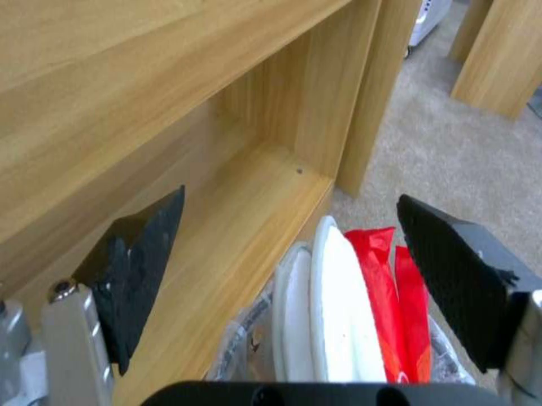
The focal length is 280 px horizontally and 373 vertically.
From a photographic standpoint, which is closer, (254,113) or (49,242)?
(49,242)

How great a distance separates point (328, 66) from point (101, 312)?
1.699 ft

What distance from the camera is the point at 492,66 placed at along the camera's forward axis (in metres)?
0.963

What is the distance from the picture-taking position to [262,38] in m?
0.214

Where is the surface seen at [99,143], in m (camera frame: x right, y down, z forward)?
(-0.084, -0.023, 0.135)

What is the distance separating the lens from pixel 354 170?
69.3 cm

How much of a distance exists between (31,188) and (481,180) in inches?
43.37

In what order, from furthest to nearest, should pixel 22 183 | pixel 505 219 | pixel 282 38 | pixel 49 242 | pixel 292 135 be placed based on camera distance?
1. pixel 505 219
2. pixel 292 135
3. pixel 49 242
4. pixel 282 38
5. pixel 22 183

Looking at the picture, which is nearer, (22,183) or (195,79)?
(22,183)

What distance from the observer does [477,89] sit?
1019 mm

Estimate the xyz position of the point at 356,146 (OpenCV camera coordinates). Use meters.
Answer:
(0.207, -0.105, 0.658)

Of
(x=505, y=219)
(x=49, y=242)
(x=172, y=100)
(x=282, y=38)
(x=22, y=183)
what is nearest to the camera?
(x=22, y=183)

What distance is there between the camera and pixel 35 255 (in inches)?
17.67

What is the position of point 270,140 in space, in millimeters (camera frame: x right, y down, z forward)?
(0, -120, 678)

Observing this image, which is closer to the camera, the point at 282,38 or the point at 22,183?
the point at 22,183

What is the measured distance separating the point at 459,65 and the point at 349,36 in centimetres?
121.8

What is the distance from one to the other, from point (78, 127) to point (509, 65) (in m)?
1.262

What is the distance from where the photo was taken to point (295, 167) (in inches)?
24.81

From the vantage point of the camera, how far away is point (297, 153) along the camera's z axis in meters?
0.652

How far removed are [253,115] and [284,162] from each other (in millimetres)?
130

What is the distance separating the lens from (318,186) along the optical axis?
2.004ft

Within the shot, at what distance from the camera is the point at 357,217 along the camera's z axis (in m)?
0.732

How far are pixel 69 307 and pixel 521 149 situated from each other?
52.25 inches
